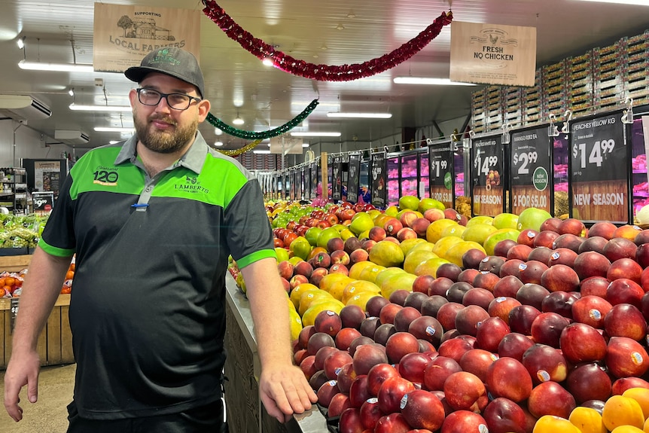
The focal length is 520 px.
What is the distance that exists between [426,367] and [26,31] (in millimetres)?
9592

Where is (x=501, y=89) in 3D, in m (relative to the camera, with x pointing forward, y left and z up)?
(10.71, -3.67, 2.64)

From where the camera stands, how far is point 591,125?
106 inches

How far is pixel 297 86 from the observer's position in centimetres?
1301

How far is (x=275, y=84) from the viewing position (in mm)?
12797

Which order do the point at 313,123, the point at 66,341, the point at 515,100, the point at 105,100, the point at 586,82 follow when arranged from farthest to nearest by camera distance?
the point at 313,123, the point at 105,100, the point at 515,100, the point at 586,82, the point at 66,341

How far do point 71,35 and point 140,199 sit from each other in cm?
863

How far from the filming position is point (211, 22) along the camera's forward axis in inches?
322

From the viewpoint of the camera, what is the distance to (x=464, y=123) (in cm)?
1758

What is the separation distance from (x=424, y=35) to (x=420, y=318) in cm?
617

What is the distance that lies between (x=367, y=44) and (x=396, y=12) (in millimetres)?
1830

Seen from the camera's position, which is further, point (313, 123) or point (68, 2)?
point (313, 123)

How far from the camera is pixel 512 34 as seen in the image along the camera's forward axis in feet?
21.4

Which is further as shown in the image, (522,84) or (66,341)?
(522,84)

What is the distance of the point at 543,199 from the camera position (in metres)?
3.14

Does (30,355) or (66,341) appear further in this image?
(66,341)

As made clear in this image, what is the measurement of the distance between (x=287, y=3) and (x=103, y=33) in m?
2.74

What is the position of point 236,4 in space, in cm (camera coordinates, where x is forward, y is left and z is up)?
(738, 125, 302)

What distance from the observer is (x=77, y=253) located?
65.6 inches

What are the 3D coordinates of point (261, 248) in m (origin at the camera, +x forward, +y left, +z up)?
(1.58, 0.19, -0.10)

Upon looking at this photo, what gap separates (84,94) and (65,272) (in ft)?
44.5

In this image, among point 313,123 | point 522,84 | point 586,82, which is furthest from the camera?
point 313,123

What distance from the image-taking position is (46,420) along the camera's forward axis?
146 inches
